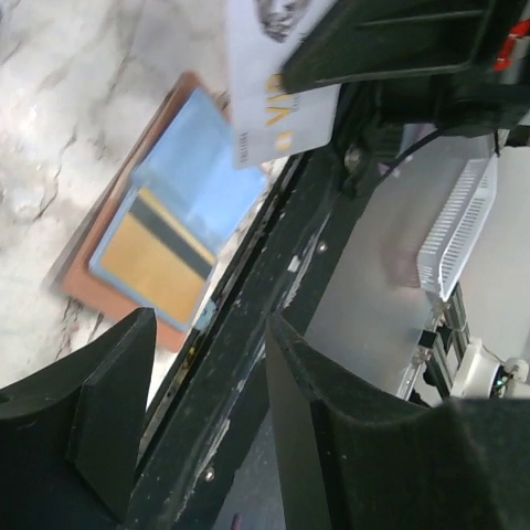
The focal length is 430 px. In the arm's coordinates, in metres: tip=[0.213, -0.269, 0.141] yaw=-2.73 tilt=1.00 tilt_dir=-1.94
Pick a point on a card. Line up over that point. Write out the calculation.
Card: at (277, 124)
Where the gripper would land: (42, 269)
Gap right in the image ≈ 0.078 m
Gap up in the image ≈ 0.073 m
Image right, in the arm's axes = (cos(yaw), sin(yaw)) = (cos(-2.73), sin(-2.73)) = (-0.916, -0.400)
Image up, in the arm's axes = (-sin(yaw), cos(yaw)) = (0.400, -0.916)
Move = gap right × image right + gap up × image up = 0.078 × (-0.916, -0.400) + 0.073 × (0.400, -0.916) = (-0.042, -0.098) m
Target = tip + move = (0.213, -0.269) + (-0.042, -0.098) = (0.171, -0.367) m
Distance to move = √((-0.042)² + (-0.098)²) = 0.107 m
Lined up before moving (within 0.02 m)? 0.107 ≥ 0.02, so no
